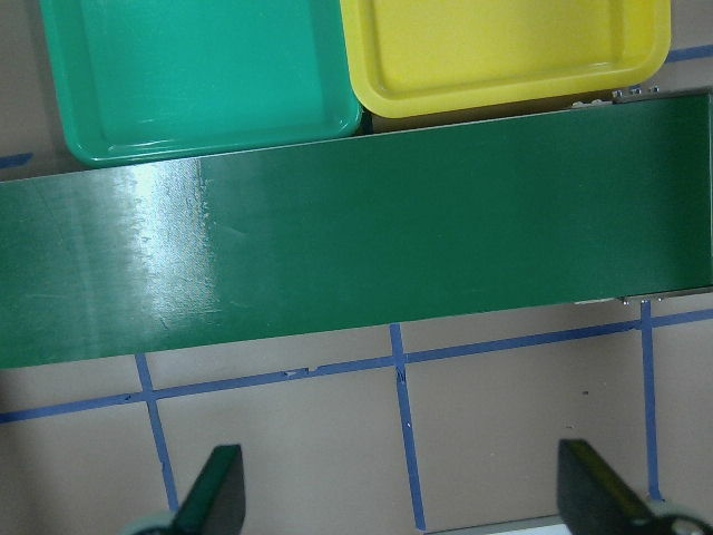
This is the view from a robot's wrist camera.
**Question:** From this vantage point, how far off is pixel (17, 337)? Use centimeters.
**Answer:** 41.6 centimeters

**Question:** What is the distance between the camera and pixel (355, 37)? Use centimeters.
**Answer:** 41.5 centimeters

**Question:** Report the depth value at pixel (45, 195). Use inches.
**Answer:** 15.7 inches

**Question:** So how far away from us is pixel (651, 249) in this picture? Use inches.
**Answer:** 15.9 inches

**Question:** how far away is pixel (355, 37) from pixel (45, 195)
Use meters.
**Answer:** 0.273 meters

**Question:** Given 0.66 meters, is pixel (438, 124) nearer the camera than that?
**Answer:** Yes

